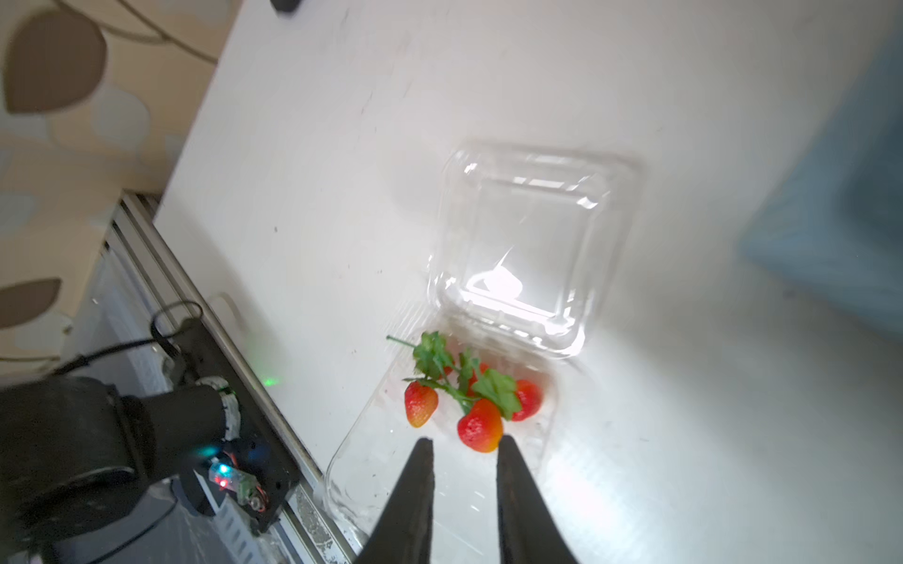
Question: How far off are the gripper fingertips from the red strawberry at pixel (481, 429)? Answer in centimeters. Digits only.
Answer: 7.9

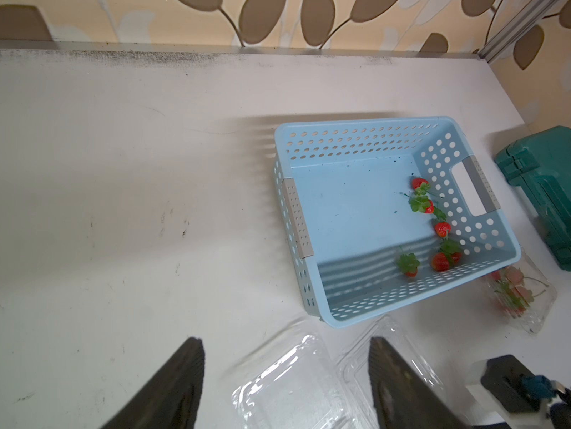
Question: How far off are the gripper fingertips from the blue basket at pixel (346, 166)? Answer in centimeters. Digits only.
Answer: 32.8

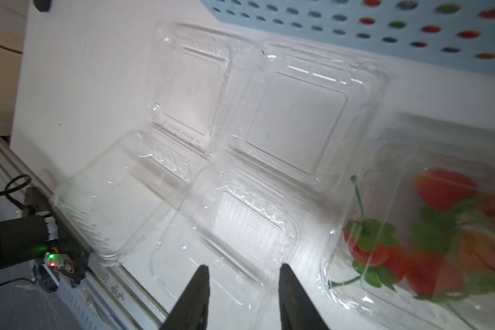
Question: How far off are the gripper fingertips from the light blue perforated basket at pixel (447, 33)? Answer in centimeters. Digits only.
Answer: 15.4

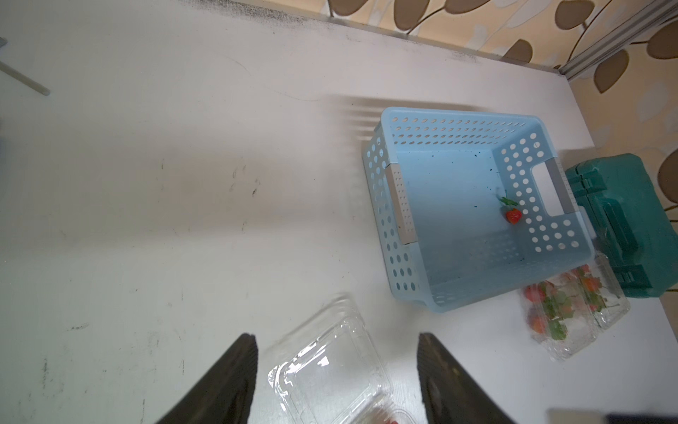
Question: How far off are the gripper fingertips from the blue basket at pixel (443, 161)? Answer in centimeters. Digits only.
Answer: 36.0

